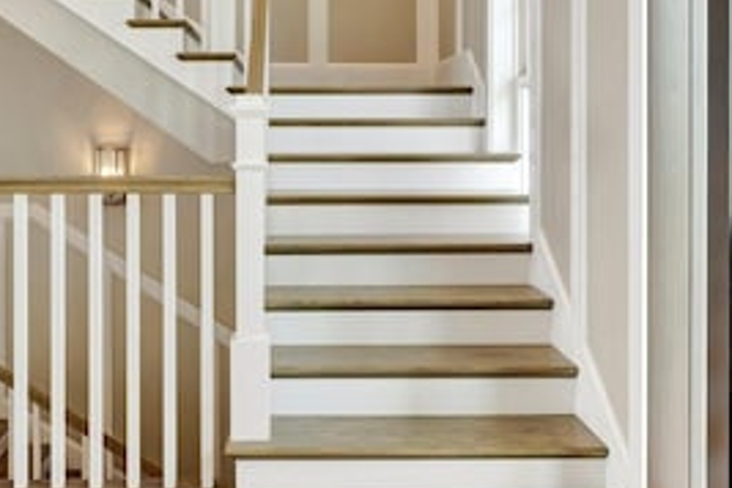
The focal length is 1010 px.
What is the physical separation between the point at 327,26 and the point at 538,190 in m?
2.76

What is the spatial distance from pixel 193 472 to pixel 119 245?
5.71 feet

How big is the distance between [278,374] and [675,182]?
1349mm

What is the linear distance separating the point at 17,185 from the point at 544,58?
192cm

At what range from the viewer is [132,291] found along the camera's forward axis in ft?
9.96

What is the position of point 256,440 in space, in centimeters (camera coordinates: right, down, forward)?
(-33, 57, 305)

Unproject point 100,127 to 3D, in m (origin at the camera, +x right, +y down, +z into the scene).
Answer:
(-1.63, -0.71, 6.05)

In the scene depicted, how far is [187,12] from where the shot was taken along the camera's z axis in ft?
17.9

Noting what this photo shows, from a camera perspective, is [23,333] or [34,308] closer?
[23,333]

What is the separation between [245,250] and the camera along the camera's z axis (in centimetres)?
301

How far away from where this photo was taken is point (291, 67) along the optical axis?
6.07 meters

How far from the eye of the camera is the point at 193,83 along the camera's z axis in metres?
4.55

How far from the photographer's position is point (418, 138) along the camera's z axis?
4797 mm

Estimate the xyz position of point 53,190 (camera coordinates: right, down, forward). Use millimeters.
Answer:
(-921, -158, 2918)

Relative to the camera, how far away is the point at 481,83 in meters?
4.92

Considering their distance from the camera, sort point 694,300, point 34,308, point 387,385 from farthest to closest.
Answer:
point 34,308, point 387,385, point 694,300

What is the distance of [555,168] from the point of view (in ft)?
11.9

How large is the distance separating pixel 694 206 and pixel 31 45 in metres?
4.56

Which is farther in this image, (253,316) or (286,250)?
(286,250)

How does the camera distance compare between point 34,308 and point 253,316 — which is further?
point 34,308

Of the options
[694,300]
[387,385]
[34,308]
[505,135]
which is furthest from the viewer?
[34,308]

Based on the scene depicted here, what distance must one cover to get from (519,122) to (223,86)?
1.34 meters

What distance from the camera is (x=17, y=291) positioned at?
304 cm
